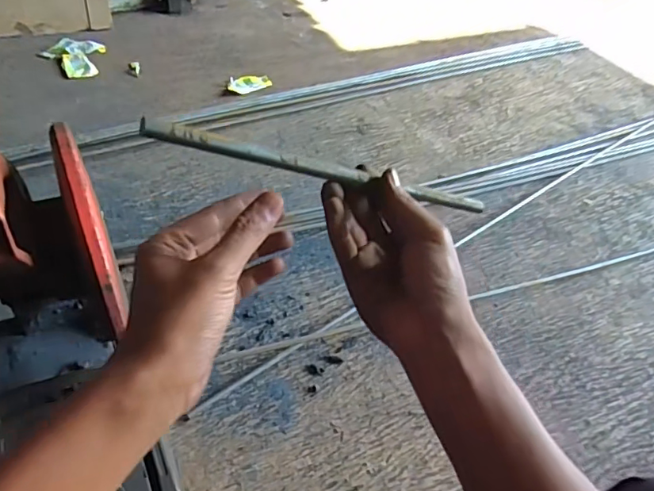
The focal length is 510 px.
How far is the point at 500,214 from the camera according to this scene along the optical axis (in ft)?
4.521

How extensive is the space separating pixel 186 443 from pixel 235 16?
181.5cm

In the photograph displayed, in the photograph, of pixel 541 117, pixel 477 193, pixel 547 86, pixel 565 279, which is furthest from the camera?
pixel 547 86

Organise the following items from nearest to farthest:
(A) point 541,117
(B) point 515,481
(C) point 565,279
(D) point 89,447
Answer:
(D) point 89,447 → (B) point 515,481 → (C) point 565,279 → (A) point 541,117

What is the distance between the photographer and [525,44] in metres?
2.242

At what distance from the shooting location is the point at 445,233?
357 millimetres

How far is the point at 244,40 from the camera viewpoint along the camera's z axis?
193.6 cm

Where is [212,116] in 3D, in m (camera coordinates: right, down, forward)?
(-0.353, -0.389, 1.547)

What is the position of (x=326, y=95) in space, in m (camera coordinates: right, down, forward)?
(-0.009, -0.490, 1.710)

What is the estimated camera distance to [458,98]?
1862 mm

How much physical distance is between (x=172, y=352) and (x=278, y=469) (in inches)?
26.13

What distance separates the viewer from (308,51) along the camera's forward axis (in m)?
1.928

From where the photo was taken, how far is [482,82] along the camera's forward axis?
197.5 cm

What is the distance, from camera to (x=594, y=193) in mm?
1507

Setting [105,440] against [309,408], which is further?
[309,408]

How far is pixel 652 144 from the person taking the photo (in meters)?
1.762

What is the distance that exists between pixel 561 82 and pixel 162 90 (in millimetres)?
1467

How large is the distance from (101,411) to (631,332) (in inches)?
46.75

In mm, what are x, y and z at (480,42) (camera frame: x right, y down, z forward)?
(617, -826, 2196)

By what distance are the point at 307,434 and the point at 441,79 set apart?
148.3 centimetres

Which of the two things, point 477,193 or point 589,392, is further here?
point 477,193

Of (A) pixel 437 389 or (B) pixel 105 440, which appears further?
(A) pixel 437 389

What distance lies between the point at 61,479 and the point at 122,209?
1076 mm
